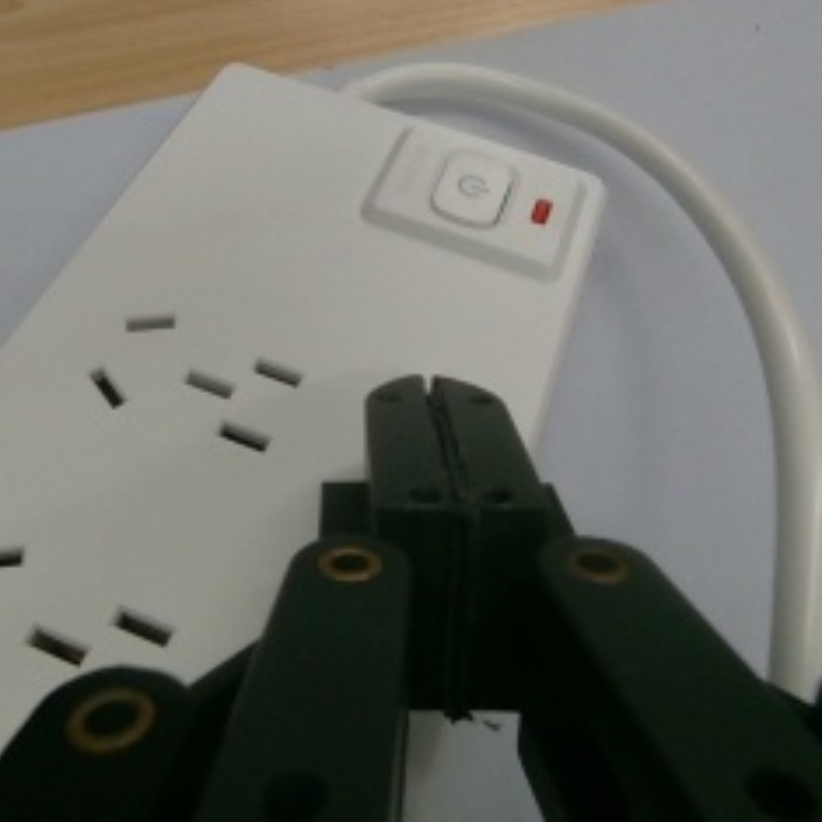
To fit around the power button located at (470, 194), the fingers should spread 0.013 m.
